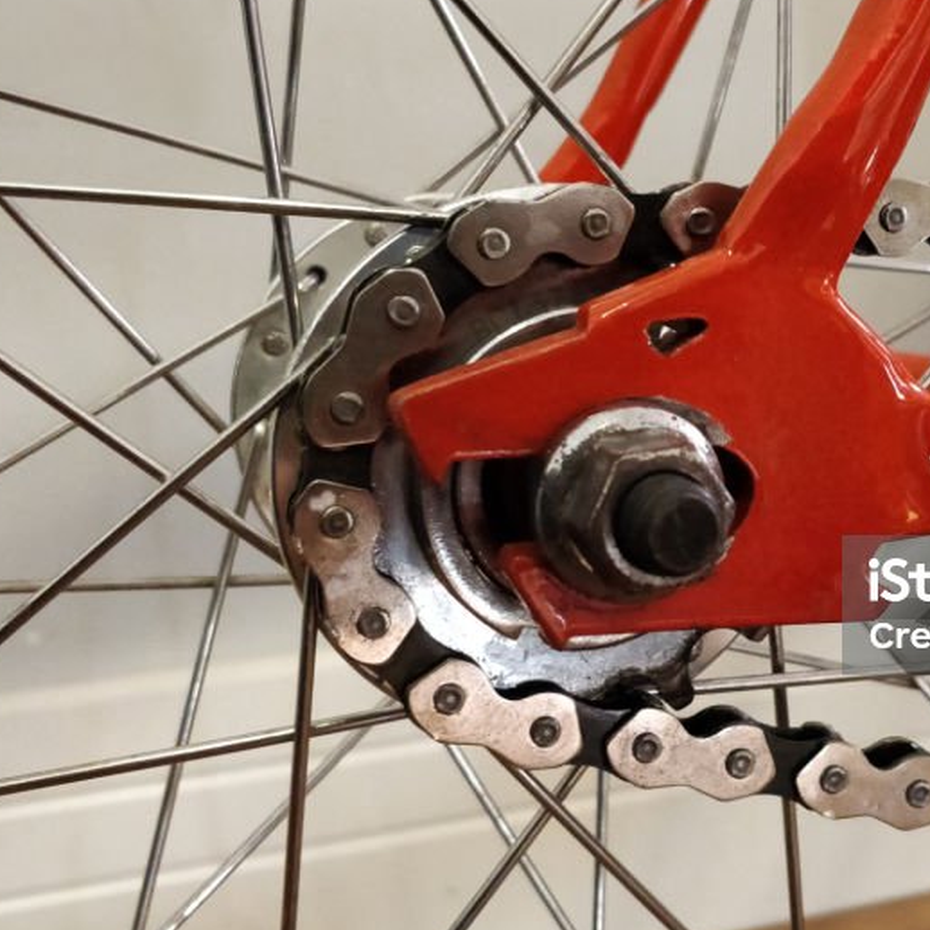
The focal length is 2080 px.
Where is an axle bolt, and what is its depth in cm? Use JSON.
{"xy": [670, 525], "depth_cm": 23.1}
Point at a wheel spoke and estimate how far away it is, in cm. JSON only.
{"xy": [103, 194], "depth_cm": 23.3}
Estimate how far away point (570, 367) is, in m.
0.237
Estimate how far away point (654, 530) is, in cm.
23.0
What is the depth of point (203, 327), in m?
0.378
